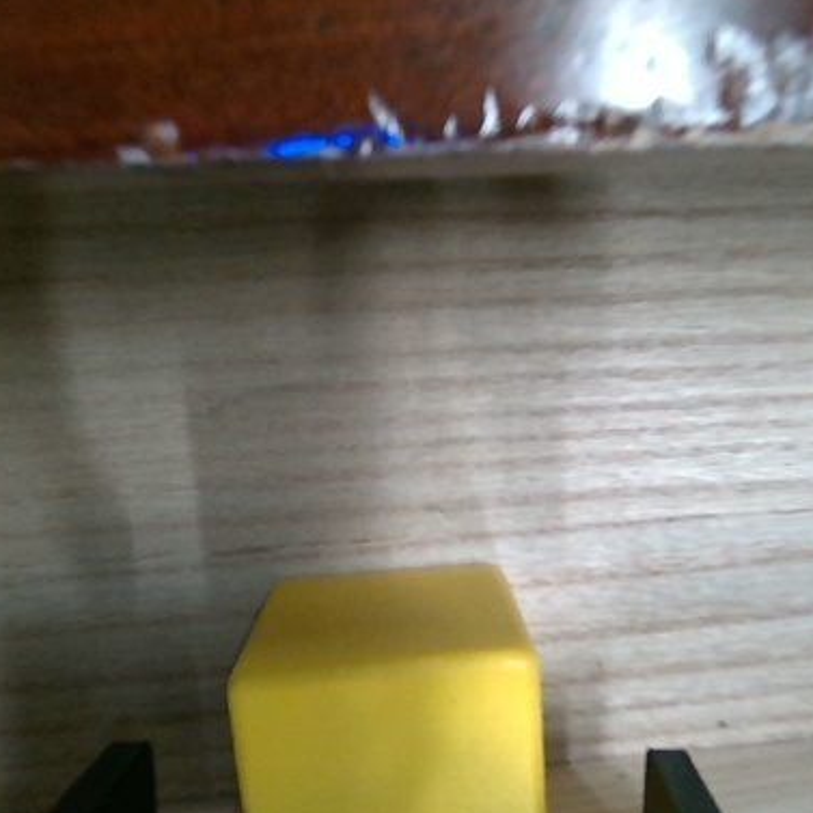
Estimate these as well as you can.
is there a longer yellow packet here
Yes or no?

no

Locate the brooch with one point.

I don't see a brooch.

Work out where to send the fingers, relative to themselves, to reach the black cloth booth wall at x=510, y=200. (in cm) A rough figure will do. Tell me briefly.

I don't see the black cloth booth wall anywhere in the frame.

